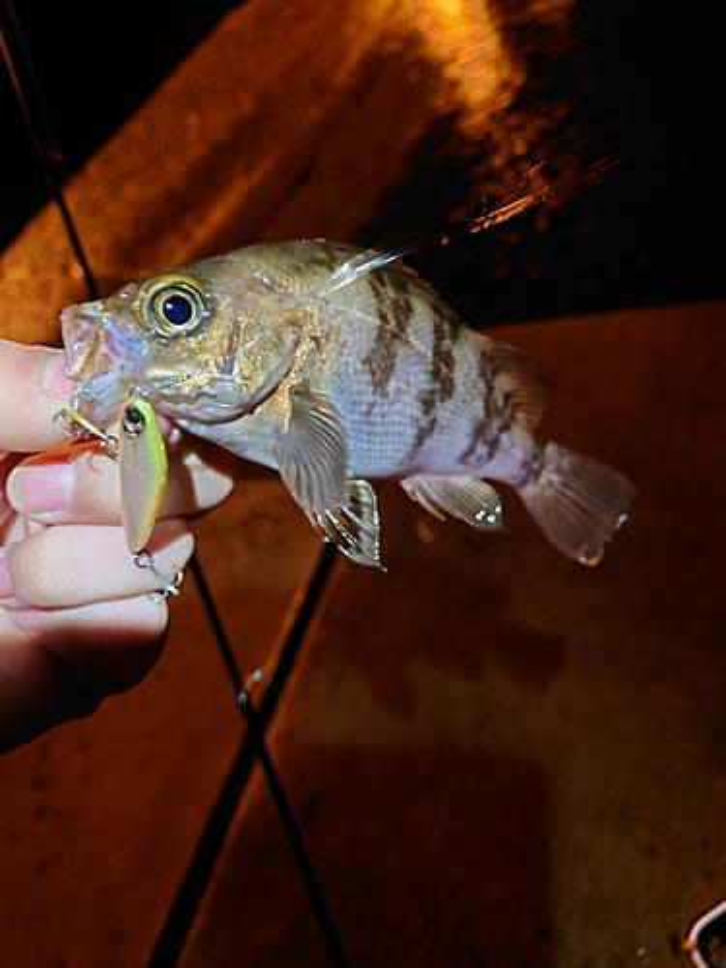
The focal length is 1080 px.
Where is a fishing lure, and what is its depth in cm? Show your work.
Pixel: (132, 475)
Opposite edges: (74, 397), (167, 597)
Apparent size = √((167 - 74)² + (597 - 397)²) = 221 px
Physical size ≈ 4.1 cm
Distance = focal length · physical size / apparent size = 1080 · 4.1 / 221 = 20.0 cm
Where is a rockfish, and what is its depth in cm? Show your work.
Pixel: (341, 390)
Opposite edges: (66, 308), (632, 494)
Apparent size = √((632 - 66)² + (494 - 308)²) = 596 px
Physical size ≈ 12.2 cm
Distance = focal length · physical size / apparent size = 1080 · 12.2 / 596 = 22.1 cm
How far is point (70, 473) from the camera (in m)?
0.237
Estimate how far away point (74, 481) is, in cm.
23.6
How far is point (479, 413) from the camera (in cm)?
25.1
